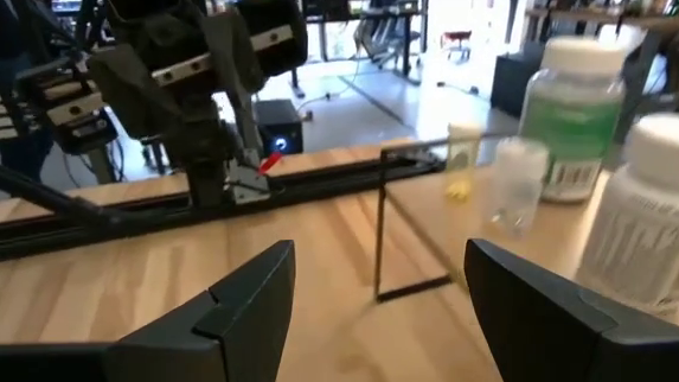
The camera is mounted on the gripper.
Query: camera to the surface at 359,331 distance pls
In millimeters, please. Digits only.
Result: 376
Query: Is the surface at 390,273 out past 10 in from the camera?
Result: yes
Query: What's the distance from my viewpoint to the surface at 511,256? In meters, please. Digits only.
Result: 0.09
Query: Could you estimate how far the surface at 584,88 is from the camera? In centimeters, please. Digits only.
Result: 25
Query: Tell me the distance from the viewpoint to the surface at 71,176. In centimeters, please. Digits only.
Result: 155
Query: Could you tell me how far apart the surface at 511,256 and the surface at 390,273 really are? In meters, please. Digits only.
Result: 0.36
